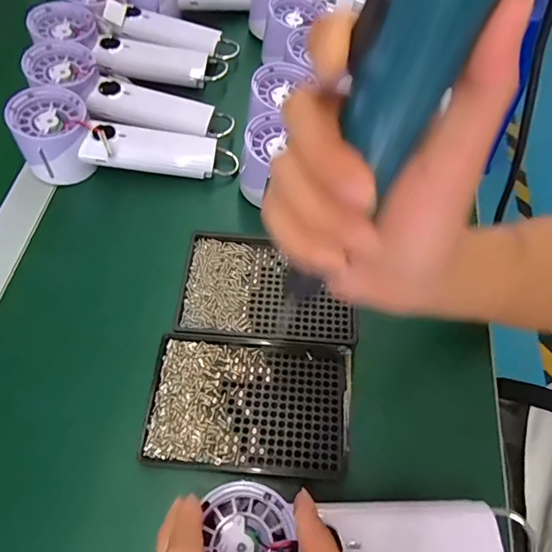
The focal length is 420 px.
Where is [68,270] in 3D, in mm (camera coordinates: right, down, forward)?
(-247, -6, 503)

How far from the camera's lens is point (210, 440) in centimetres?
28.4

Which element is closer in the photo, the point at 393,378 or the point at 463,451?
the point at 463,451

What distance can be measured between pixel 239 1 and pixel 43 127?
11.63 inches

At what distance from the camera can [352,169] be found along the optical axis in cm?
16.0

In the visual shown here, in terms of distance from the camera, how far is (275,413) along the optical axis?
295 mm

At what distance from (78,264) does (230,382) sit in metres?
0.305

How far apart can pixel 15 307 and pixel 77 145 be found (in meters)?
0.204

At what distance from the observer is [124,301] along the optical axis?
53.7 centimetres

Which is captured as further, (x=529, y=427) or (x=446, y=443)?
(x=529, y=427)

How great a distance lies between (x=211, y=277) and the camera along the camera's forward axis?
13.36 inches

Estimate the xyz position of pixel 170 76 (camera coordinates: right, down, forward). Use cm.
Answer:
(-11.4, -21.6, 45.8)

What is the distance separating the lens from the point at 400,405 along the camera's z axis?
343mm

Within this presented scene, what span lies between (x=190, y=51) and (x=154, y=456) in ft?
1.335

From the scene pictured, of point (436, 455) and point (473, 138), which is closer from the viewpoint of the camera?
point (473, 138)

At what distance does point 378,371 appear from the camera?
35.4cm

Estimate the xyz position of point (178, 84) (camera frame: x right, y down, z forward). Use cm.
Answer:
(-10.6, -20.9, 46.2)

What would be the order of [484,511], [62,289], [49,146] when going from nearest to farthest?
1. [484,511]
2. [49,146]
3. [62,289]

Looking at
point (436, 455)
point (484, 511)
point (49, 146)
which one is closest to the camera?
point (484, 511)

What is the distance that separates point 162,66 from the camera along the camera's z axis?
0.456 metres

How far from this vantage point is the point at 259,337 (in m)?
0.318

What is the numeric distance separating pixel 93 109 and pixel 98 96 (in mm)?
13

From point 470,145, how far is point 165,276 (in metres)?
0.465
